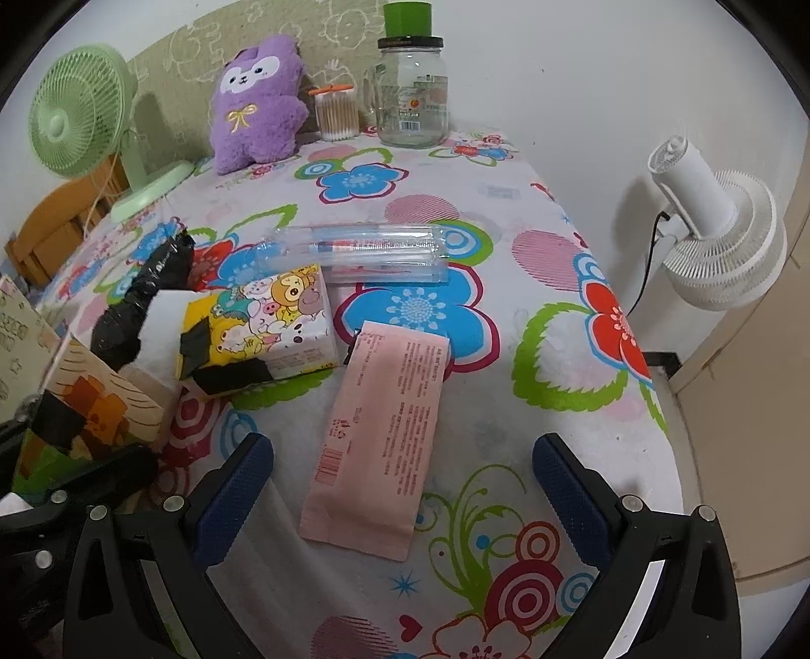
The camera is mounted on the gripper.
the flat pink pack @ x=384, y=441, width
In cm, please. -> 3.8 cm.
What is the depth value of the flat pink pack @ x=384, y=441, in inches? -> 4.2 in.
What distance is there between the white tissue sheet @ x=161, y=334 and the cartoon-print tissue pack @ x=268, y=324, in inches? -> 2.7 in.
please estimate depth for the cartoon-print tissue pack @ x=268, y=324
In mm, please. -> 121 mm.
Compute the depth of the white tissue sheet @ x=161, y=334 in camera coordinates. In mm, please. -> 126 mm.
